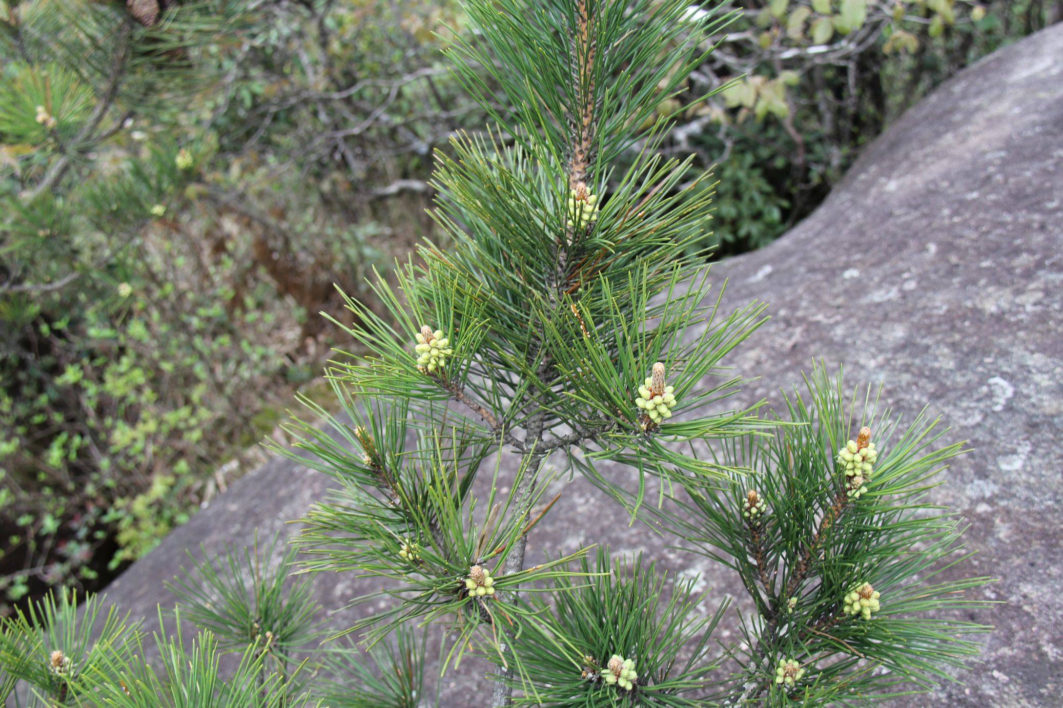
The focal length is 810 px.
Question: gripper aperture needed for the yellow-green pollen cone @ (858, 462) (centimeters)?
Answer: The yellow-green pollen cone @ (858, 462): about 2.1 cm.

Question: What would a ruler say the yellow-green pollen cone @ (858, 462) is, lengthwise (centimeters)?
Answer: It's 4.2 cm long.

